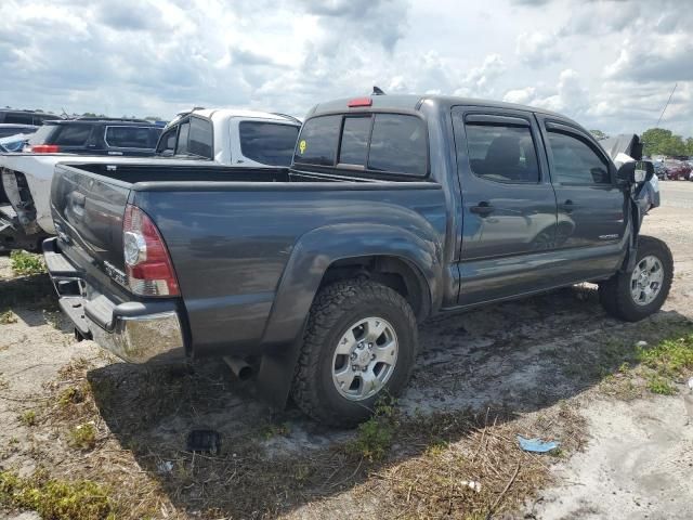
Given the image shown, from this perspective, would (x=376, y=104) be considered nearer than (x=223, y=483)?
No

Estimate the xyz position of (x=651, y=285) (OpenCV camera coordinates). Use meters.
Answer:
(2.98, 0.25, 5.48)

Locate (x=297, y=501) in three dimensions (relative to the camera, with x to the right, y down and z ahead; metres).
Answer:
(-0.23, 1.14, 2.65)

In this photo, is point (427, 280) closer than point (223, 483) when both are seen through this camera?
No

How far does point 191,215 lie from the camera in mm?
2547

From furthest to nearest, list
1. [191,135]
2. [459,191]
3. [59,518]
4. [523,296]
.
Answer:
[191,135] > [523,296] > [459,191] > [59,518]

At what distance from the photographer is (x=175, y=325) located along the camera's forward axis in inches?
102

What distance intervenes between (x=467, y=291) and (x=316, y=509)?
5.83 feet

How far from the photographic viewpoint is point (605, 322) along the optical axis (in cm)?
534

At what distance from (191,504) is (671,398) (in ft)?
10.6

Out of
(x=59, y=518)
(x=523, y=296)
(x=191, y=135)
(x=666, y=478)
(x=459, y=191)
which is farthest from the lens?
(x=191, y=135)

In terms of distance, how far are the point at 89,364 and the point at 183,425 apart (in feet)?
3.74

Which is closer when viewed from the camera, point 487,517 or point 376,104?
point 487,517

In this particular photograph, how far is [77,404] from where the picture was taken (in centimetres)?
341

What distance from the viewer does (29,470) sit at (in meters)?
2.80

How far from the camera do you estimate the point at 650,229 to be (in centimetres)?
1157

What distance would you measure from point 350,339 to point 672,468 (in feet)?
6.25

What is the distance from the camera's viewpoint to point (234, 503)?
2.60m

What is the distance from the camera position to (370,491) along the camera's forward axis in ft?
9.02

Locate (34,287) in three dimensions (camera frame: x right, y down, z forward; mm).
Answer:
(-3150, 278, 5656)

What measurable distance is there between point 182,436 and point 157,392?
481 millimetres

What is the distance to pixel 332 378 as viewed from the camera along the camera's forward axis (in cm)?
314

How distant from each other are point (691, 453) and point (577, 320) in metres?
2.22
